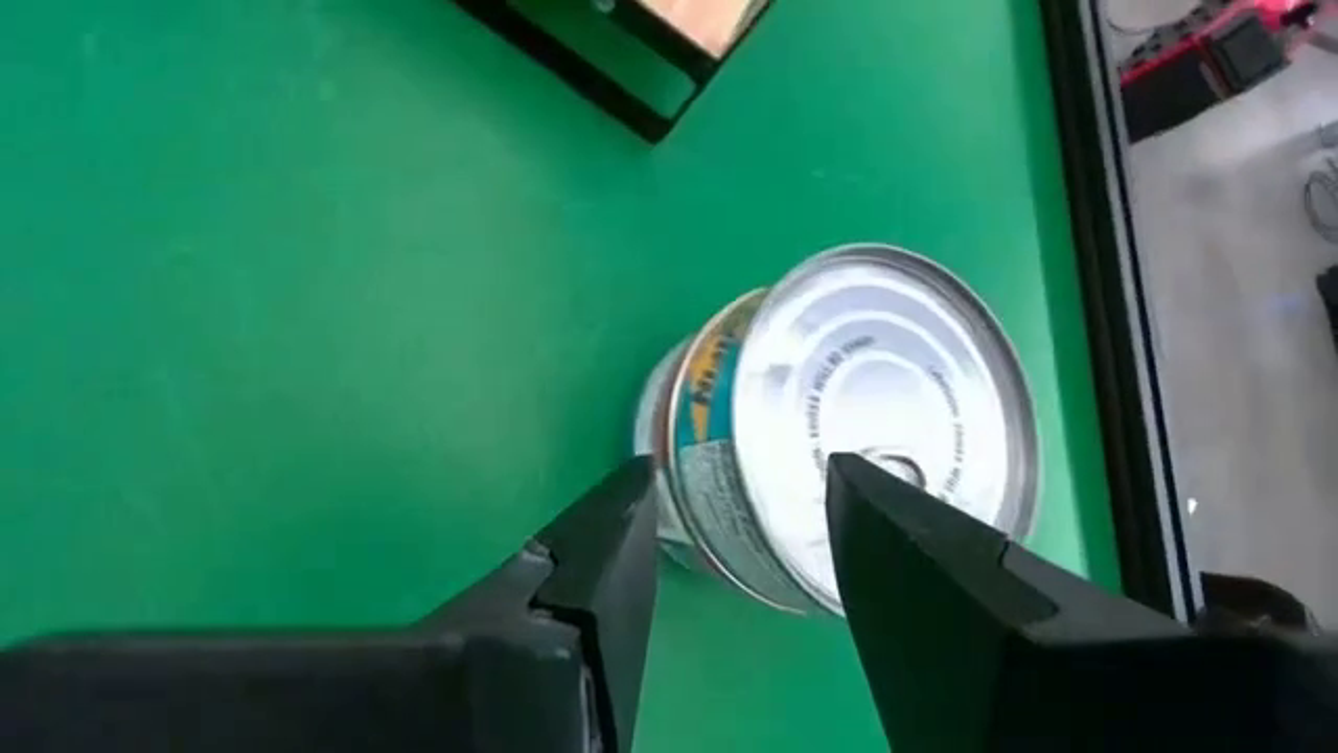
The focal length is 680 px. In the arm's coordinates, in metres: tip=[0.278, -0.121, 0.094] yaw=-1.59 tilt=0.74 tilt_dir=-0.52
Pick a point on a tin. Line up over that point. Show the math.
Tin: pixel (858, 358)
Where the gripper would land: (572, 524)
Gap right in the image ~ 0.040 m
Gap up in the image ~ 0.032 m
Image right, in the arm's axes = (cos(yaw), sin(yaw)) = (cos(-1.59), sin(-1.59)) = (-0.019, -1.000)
Image up, in the arm's axes = (-sin(yaw), cos(yaw)) = (1.000, -0.019)
Move = gap right * image right + gap up * image up = 0.040 * (-0.019, -1.000) + 0.032 * (1.000, -0.019) = (0.031, -0.041) m
Target = tip + move = (0.278, -0.121) + (0.031, -0.041) = (0.309, -0.162) m
Distance to move = sqrt(0.031**2 + (-0.041)**2) = 0.051 m
Lined up before the move (within 0.02 m)? 0.051 >= 0.02, so no
